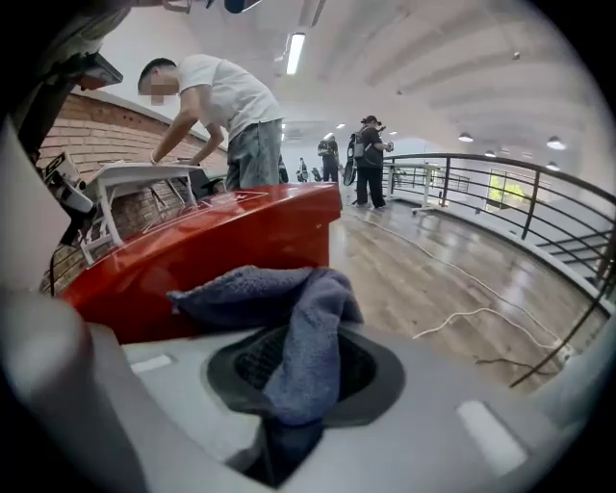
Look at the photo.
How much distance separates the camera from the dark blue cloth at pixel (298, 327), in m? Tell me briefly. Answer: About 0.089 meters from the camera.
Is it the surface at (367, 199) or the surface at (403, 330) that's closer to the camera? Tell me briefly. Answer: The surface at (403, 330) is closer to the camera.
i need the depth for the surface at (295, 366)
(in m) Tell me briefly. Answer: Somewhere near 0.074 meters.
